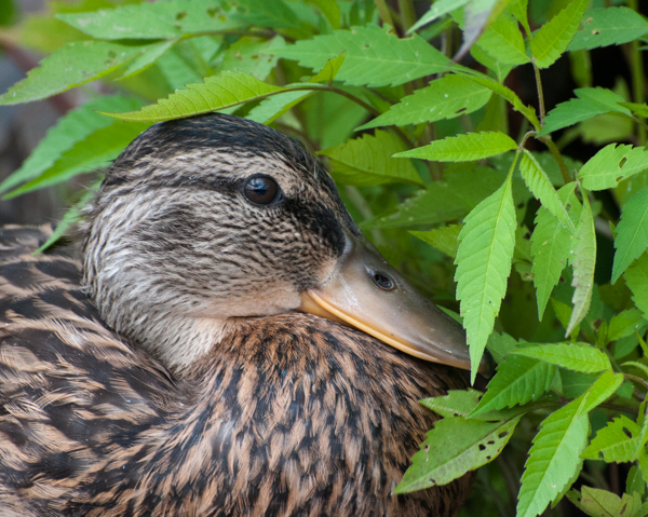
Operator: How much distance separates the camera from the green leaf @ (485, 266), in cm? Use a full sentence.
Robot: From the lens, the green leaf @ (485, 266) is about 26.5 cm away.
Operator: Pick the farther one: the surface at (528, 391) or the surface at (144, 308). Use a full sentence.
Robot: Checking the surface at (528, 391) against the surface at (144, 308), the farther from the camera turns out to be the surface at (144, 308).
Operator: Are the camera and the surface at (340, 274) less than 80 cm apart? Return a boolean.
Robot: True
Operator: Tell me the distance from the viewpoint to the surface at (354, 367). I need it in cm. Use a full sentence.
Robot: In camera coordinates, the surface at (354, 367) has a depth of 30.8 cm.
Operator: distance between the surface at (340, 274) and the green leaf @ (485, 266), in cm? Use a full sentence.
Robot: The vector from the surface at (340, 274) to the green leaf @ (485, 266) has a length of 6.9 cm.
